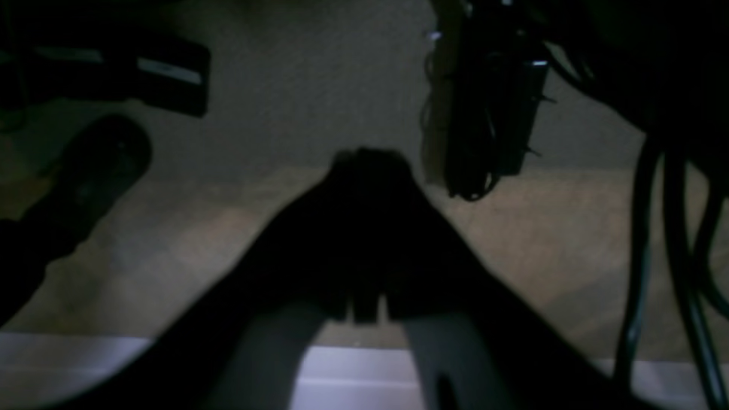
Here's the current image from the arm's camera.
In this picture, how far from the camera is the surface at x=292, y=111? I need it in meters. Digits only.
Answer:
0.390
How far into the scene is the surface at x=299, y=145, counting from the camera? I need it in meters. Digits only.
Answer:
0.412
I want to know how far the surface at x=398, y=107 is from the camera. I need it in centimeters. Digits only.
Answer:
37.8
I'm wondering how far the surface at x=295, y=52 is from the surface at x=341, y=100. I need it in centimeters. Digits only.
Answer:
5.8
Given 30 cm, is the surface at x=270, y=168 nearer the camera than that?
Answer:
no
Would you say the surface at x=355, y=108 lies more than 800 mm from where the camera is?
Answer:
no
